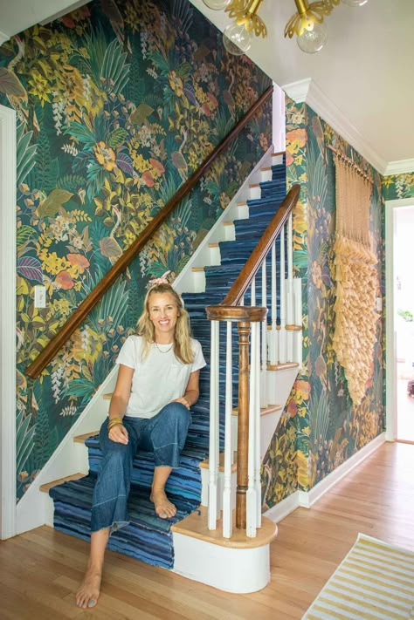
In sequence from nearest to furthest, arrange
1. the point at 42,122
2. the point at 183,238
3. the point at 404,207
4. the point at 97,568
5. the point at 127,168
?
1. the point at 97,568
2. the point at 42,122
3. the point at 127,168
4. the point at 183,238
5. the point at 404,207

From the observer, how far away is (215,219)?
380 cm

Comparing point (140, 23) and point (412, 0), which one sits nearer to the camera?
point (412, 0)

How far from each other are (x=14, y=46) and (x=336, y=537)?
109 inches

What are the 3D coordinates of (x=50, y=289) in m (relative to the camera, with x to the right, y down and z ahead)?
(-0.80, -0.11, 2.39)

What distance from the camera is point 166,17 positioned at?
3.28 meters

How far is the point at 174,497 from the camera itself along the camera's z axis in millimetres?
2113

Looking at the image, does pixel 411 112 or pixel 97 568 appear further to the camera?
pixel 411 112

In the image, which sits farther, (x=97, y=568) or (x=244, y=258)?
(x=244, y=258)

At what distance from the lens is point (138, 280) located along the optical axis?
3.00 m

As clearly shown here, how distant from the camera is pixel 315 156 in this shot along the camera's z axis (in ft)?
9.37

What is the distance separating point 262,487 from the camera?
7.42ft

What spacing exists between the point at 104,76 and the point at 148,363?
172cm

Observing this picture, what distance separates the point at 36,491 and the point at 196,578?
93 cm

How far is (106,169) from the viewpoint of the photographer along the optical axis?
108 inches

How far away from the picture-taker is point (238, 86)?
416 cm

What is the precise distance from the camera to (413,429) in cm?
458

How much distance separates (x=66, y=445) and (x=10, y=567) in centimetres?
65

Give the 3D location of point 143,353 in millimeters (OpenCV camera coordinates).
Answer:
(-295, 204, 2201)

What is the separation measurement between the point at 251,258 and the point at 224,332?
2.86 feet

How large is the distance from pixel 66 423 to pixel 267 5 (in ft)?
7.18

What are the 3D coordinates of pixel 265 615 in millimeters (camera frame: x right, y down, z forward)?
(200, 1051, 1623)

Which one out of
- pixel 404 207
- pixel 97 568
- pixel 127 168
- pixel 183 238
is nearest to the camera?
pixel 97 568
